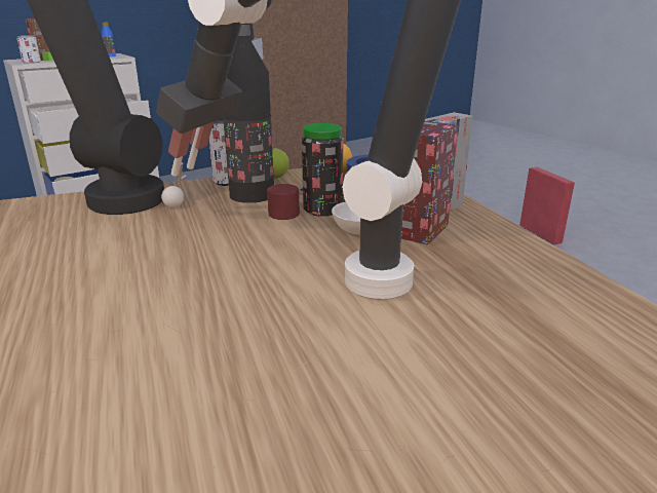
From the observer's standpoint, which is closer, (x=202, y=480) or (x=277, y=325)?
(x=202, y=480)

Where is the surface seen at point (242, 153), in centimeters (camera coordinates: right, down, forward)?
(-15.7, -17.0, 98.2)

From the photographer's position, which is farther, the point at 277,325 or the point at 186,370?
the point at 277,325

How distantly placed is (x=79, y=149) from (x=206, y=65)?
13.80 inches

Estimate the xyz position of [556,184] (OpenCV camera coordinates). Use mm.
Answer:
(1021, -278, 2402)

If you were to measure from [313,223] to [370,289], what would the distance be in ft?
0.886

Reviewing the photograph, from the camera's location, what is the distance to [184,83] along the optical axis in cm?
79.3

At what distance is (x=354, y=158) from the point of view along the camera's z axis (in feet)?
3.688

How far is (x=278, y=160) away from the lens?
1122mm

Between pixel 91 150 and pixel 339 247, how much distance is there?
18.57 inches

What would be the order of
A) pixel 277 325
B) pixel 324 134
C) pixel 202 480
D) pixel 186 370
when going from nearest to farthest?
pixel 202 480, pixel 186 370, pixel 277 325, pixel 324 134

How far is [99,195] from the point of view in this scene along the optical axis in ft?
3.145

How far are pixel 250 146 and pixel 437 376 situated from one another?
58.2 centimetres

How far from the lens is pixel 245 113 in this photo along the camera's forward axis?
0.951 meters

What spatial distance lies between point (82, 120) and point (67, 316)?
408 mm

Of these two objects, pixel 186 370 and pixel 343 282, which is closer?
pixel 186 370

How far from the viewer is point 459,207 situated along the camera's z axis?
1.000m

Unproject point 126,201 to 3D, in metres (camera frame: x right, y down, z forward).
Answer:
(-0.360, -0.080, 0.960)

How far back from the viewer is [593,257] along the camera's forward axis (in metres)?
2.367

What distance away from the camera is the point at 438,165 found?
2.658 ft

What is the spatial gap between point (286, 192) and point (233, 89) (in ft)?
0.638

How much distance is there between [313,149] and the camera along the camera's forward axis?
907 mm

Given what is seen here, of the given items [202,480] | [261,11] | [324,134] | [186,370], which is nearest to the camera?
[202,480]
